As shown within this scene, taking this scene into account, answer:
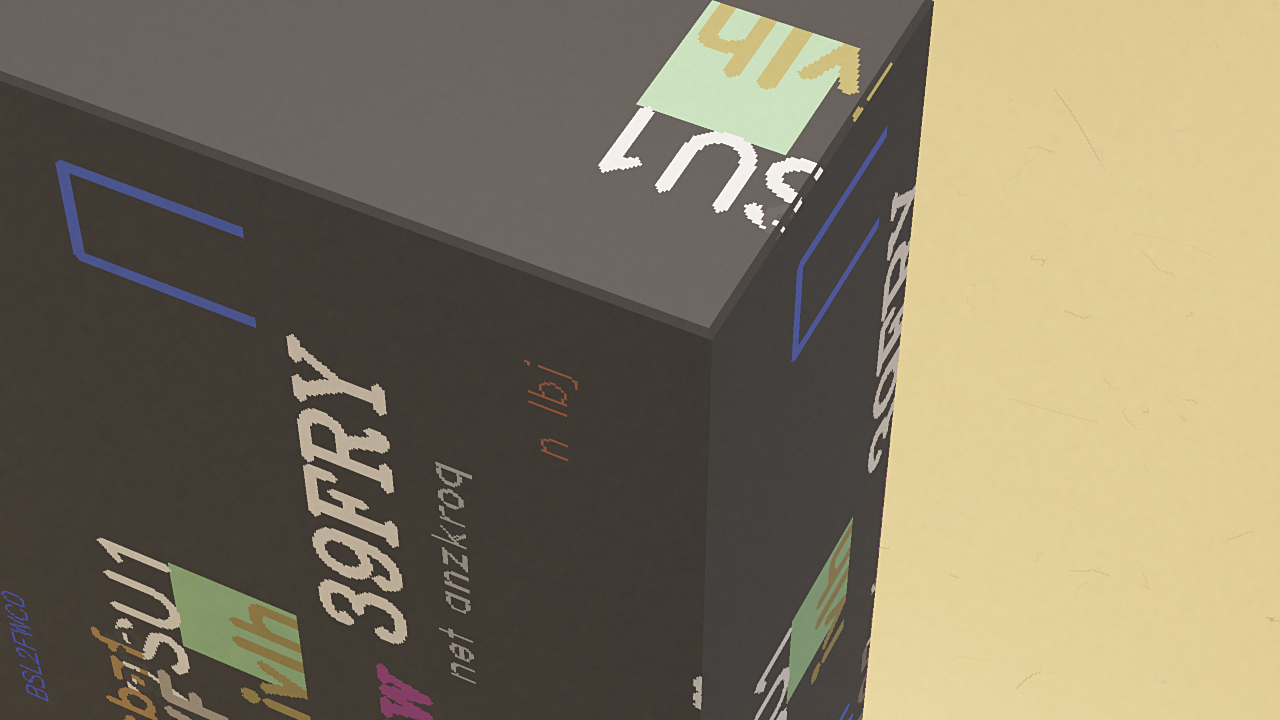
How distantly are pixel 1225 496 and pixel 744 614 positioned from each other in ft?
0.767

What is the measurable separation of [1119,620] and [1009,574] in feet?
0.076

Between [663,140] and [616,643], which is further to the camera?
[616,643]

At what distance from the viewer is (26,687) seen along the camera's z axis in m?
0.455

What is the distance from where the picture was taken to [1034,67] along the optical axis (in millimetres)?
671

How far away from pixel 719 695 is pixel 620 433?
0.053 meters

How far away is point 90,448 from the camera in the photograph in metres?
0.397

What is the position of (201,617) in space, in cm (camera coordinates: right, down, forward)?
(-6.2, 3.6, 41.5)

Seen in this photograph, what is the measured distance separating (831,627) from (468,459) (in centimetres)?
8.8

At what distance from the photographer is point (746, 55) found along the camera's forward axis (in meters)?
0.351

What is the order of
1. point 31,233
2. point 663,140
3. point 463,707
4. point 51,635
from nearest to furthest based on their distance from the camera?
point 663,140 < point 31,233 < point 463,707 < point 51,635

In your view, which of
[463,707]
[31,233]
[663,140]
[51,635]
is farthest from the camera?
[51,635]

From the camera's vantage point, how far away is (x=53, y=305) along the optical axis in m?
0.377

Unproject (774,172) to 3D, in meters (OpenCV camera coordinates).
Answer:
(0.015, -0.021, 0.338)

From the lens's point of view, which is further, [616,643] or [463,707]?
[463,707]

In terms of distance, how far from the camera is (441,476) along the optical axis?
0.363 metres

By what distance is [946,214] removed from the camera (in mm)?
639

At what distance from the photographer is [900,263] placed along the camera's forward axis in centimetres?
38.9

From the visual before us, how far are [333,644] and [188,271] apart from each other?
0.224ft

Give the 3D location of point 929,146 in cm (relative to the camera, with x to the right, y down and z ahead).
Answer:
(6.4, -4.7, 65.3)

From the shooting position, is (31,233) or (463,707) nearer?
(31,233)

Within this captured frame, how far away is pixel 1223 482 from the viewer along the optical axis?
0.588 m

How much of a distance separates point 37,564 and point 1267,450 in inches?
10.70
